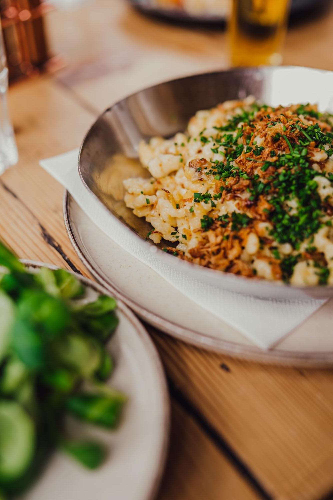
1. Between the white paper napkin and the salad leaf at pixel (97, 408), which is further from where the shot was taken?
white paper napkin
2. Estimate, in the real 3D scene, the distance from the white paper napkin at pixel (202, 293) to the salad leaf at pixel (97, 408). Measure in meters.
0.140
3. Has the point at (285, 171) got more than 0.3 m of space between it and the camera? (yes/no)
Yes
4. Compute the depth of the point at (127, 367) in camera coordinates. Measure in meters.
0.456
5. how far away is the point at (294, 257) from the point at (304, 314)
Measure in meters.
0.043
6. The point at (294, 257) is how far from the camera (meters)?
0.512
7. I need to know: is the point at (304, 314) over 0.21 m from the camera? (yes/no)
Yes
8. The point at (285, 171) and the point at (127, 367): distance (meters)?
0.201
